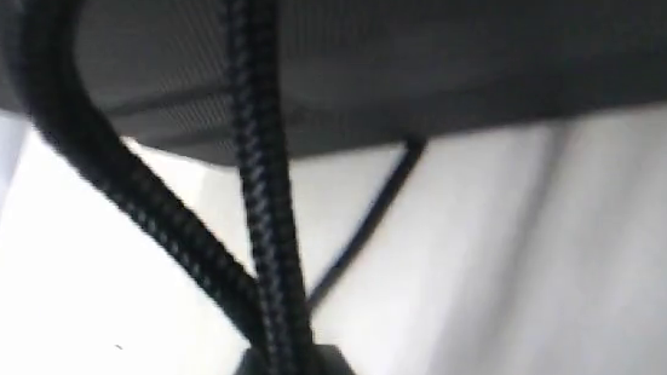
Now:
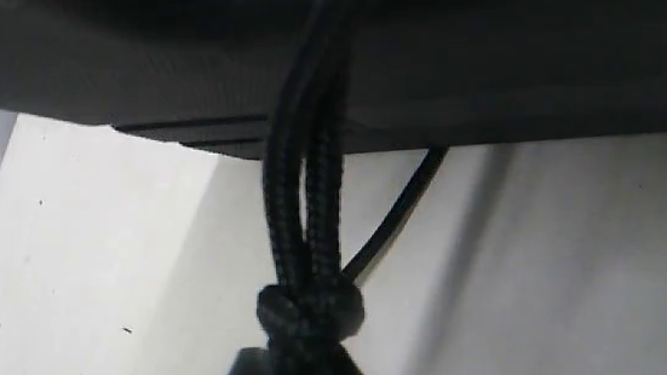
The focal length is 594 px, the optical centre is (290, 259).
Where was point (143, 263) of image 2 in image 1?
[132, 279]
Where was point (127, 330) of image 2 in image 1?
[120, 348]
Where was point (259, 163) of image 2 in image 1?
[236, 170]
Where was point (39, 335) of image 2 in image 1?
[39, 356]
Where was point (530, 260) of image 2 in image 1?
[516, 260]
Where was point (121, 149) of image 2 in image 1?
hidden
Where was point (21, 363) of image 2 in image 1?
out of view
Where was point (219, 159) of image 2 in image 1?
[203, 170]
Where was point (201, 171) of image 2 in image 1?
[186, 183]
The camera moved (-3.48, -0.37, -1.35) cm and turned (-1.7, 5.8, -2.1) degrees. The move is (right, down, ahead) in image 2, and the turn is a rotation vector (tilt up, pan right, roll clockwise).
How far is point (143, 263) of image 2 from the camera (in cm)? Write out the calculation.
Same point in image 1: (132, 279)
Lens distortion: small
Corrected for the turn = (132, 279) rotated by (1.7, -5.8, 2.1) degrees = (65, 255)
Shift in x = 65 - 143 = -78 px
Pixels from centre = 65 - 290 = -225 px
Depth = (focal length × move right - pixels from centre × move ahead) / shift = (594 × (-3.48) - (-225) × (-1.35)) / (-78) = (-2067.12 - 303.75) / (-78) = -2370.87 / (-78) = 30.4 cm
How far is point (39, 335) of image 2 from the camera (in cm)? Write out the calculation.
Same point in image 1: (39, 356)
Lens distortion: small
Corrected for the turn = (39, 356) rotated by (1.7, -5.8, 2.1) degrees = (-37, 332)
Shift in x = -37 - 39 = -76 px
Pixels from centre = -37 - 290 = -327 px
Depth = (focal length × move right - pixels from centre × move ahead) / shift = (594 × (-3.48) - (-327) × (-1.35)) / (-76) = (-2067.12 - 441.45) / (-76) = -2508.57 / (-76) = 33.0 cm
